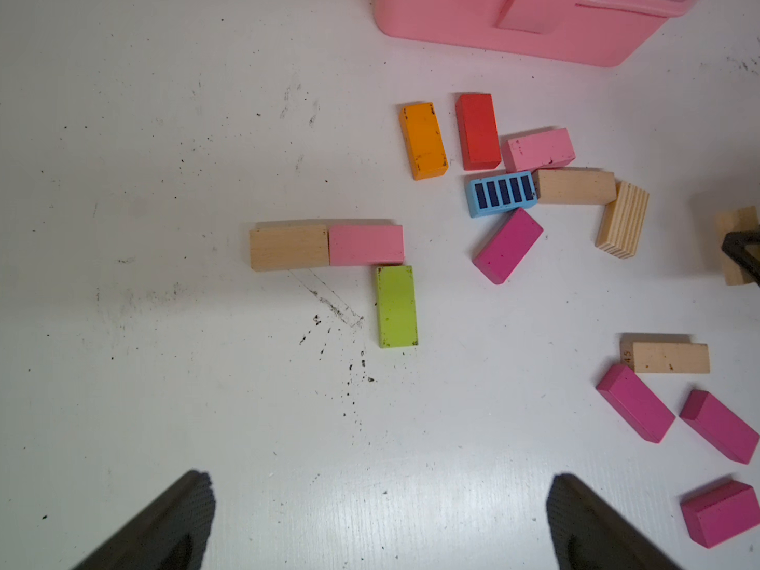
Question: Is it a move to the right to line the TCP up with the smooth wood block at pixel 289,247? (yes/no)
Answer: no

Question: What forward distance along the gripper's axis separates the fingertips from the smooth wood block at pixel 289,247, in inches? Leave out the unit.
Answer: 7.5

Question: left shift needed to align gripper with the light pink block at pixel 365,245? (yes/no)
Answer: yes

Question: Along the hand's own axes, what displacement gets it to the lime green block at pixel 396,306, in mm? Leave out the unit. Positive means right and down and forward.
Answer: [+10, +43, +174]

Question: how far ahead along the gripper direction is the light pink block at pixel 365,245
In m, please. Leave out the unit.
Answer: 0.198

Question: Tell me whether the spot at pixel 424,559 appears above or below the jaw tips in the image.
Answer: below

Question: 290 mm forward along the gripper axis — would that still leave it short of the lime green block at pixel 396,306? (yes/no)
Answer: no

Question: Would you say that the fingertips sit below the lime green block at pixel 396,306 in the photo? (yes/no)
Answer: yes

